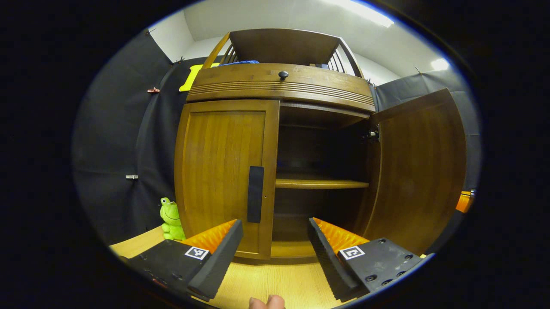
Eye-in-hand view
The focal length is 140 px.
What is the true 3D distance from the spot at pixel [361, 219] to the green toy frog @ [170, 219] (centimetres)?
Around 69.2 cm.
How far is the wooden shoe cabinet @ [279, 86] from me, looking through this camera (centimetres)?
About 33.2 cm from the camera.
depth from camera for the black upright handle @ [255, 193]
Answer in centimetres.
It's 28.2 cm away.
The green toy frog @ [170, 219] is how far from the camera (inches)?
Its depth is about 14.9 in.
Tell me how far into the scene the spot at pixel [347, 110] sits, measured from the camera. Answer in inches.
It's roughly 13.5 in from the lens.
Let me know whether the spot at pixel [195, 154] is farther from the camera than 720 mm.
Nope.
